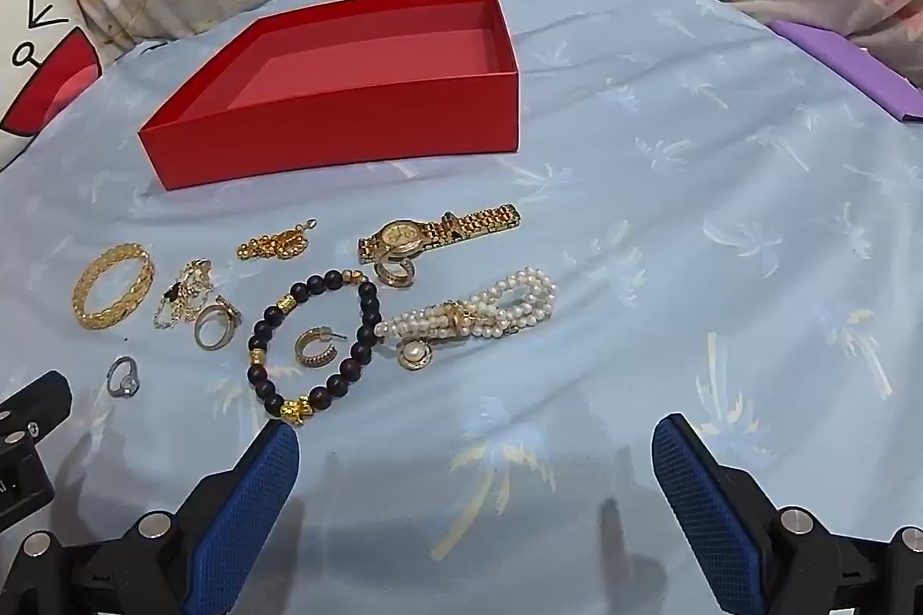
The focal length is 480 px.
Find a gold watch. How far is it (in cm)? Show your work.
Position in the image: (403, 239)
Endpoints: (358, 247), (520, 217)
Size in pixels = sqrt((520 - 358)^2 + (247 - 217)^2) = 165 px
Real size: about 7.7 cm
Distance from the camera = focal length * real size / size in pixels = 480 * 7.7 / 165 = 22.4 cm
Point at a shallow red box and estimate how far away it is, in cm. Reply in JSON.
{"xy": [446, 51], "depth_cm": 38.0}
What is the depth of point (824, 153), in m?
0.27
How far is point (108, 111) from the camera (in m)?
0.40
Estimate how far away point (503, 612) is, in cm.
11.4
